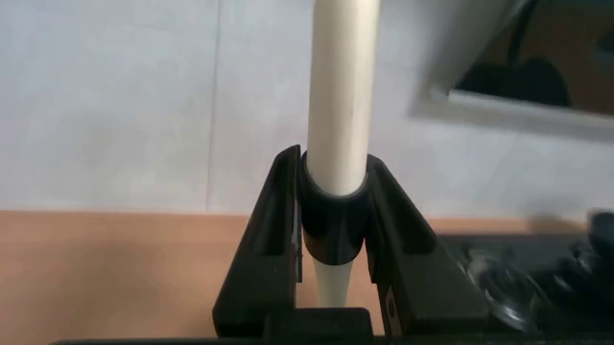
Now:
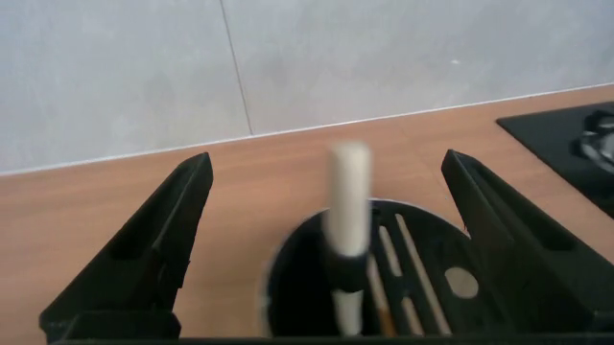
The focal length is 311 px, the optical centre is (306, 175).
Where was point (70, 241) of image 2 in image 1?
[9, 304]
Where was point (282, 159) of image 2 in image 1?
[234, 241]
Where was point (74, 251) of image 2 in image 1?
[12, 317]
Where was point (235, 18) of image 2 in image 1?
[221, 121]
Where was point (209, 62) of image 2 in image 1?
[188, 148]
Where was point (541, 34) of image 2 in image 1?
[447, 174]
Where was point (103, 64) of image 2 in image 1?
[87, 131]
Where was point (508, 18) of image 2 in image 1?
[426, 160]
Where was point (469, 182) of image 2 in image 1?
on the gripper
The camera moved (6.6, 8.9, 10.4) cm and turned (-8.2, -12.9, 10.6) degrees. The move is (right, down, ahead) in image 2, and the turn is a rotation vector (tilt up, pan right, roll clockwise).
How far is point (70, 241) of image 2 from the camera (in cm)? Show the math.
Match in image 1: (9, 304)
Lens distortion: small
Without the rotation = (9, 304) rotated by (8.2, 12.9, -10.6) degrees = (149, 276)
Shift in x = 149 - 70 = 79 px
Pixels from centre = 149 - 306 = -157 px
Depth = (focal length × move right - pixels from centre × move ahead) / shift = (311 × 6.6 - (-157) × 10.4) / 79 = (2052.6 - (-1632.8)) / 79 = 3685.4 / 79 = 46.7 cm
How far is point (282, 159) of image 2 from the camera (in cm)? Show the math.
Match in image 1: (234, 241)
Lens distortion: small
Without the rotation = (234, 241) rotated by (8.2, 12.9, -10.6) degrees = (314, 200)
Shift in y = 200 - 159 = 41 px
Pixels from centre = 200 - 175 = 25 px
Depth = (focal length × move down - pixels from centre × move ahead) / shift = (311 × 8.9 - 25 × 10.4) / 41 = (2767.9 - 260) / 41 = 2507.9 / 41 = 61.2 cm
